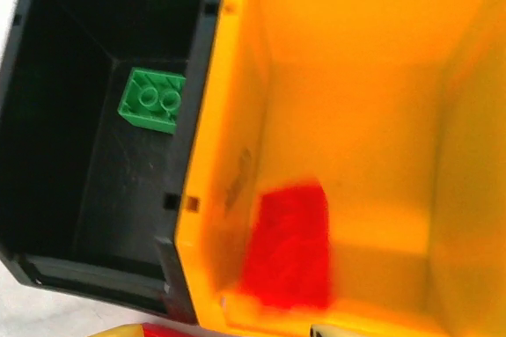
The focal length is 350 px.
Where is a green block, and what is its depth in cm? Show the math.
Position in the image: (150, 101)
Edge pixels: (144, 127), (157, 71)
Size in the image = √((157 − 144)² + (127 − 71)²) = 57 px
Real size ≈ 3.6 cm
Depth = focal length × real size ÷ size in the image = 350 × 3.6 ÷ 57 = 22.1 cm
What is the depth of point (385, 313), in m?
0.156
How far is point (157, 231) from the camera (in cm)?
14.2
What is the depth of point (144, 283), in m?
0.176
